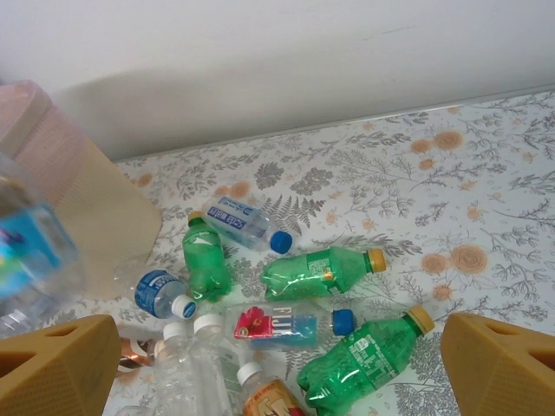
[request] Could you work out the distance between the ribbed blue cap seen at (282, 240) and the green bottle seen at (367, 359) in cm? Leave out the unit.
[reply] 20
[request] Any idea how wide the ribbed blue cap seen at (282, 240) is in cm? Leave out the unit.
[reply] 3
